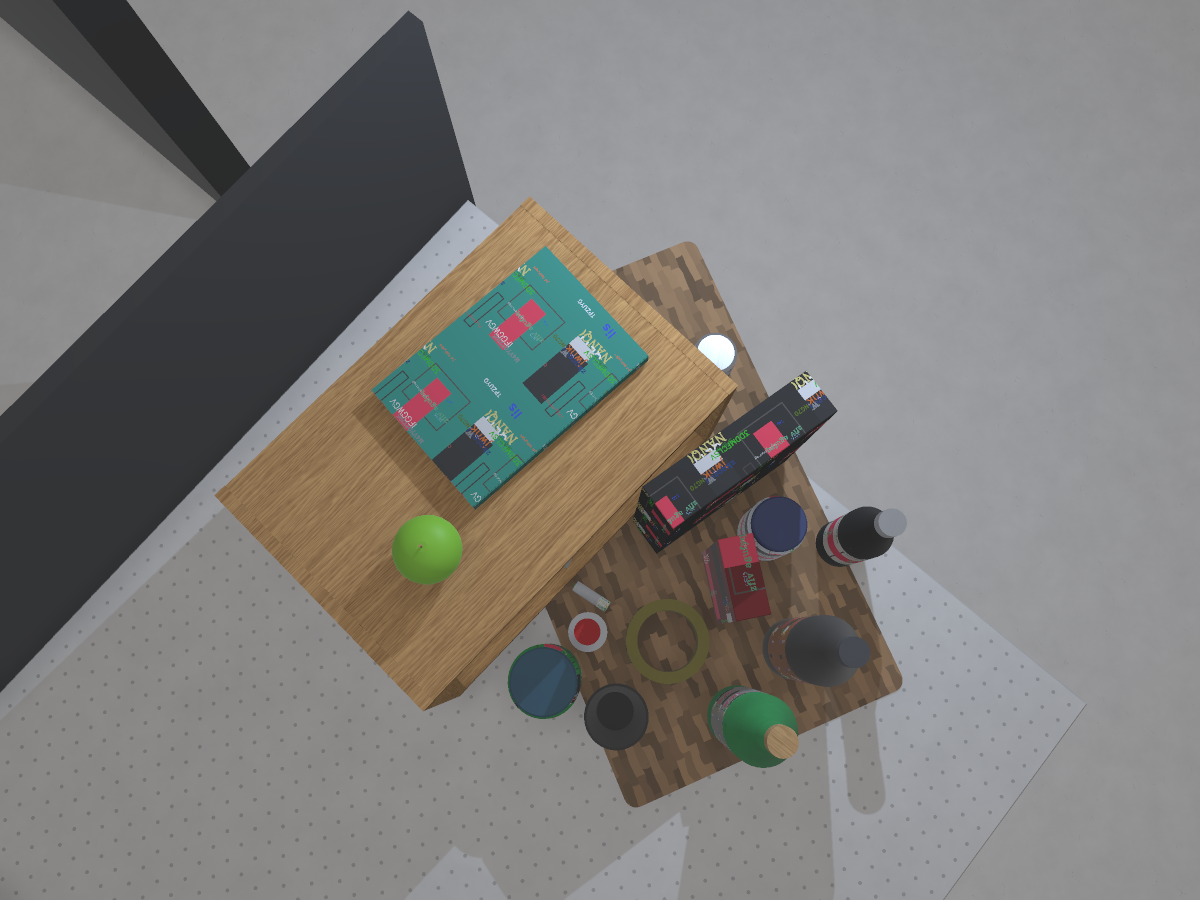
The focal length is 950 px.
In camera coordinates, the box at 731,461 has a depth of 38 inches.
The depth of the bottle at 753,725 is 38 inches.
For the surface at 274,21 versus the battery at 591,596, the deeper object is the surface at 274,21.
Relative to the camera, the surface at 1115,609 sits at a depth of 75 inches.
The picture puts the surface at 704,367 at a depth of 40 inches.
The surface at 391,777 lies at roughly 46 inches from the camera.
In the real scene, the battery at 591,596 and the box at 731,461 are separated by 13 inches, point to point.
